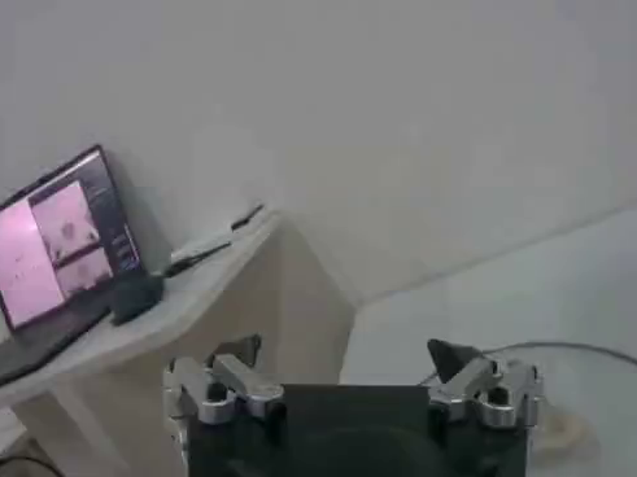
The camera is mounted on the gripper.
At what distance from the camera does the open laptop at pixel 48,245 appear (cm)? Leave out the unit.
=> 77.5
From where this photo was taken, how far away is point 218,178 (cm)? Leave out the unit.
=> 71.2
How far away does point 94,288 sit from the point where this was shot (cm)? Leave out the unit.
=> 74.4
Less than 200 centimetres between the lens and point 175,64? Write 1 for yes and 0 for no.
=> 1
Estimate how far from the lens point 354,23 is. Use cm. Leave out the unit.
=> 59.5
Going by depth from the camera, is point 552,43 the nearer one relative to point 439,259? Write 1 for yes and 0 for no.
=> 1
